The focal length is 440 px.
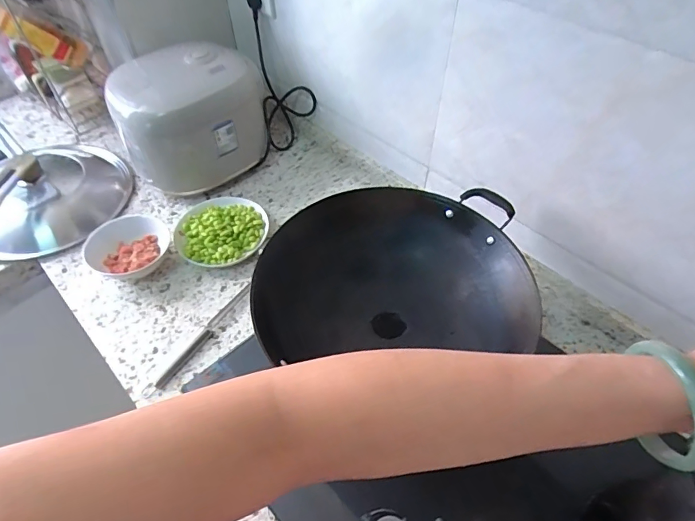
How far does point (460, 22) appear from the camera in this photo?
0.590 meters

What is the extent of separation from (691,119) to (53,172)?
3.420 feet

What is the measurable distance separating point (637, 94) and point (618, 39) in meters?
0.063

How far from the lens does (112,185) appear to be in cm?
92.3

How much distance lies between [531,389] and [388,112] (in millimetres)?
642

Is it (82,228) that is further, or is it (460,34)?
(82,228)

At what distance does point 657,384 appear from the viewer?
0.730 feet

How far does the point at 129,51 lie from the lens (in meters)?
1.041

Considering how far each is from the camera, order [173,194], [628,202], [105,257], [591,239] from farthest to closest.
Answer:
[173,194], [105,257], [591,239], [628,202]

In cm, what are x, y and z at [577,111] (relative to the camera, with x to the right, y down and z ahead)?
(28.6, -18.5, 54.0)

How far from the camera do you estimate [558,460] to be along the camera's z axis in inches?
29.49

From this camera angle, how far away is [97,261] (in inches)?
29.27

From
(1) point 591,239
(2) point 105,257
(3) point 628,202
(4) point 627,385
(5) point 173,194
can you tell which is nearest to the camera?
(4) point 627,385

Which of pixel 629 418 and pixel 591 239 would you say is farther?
pixel 591 239

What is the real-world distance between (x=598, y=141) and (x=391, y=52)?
0.354m

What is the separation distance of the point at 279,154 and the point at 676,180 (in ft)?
2.364

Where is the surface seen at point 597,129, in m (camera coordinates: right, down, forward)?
(0.306, -0.161, 0.534)

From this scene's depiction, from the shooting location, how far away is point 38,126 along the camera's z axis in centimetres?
102.7

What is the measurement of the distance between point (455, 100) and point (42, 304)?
82.2 cm

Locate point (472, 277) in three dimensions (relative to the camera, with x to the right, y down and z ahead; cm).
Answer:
(17.8, 2.5, 61.7)

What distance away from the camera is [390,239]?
65.5 cm

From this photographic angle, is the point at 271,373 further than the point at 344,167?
No

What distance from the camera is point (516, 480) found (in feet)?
2.523
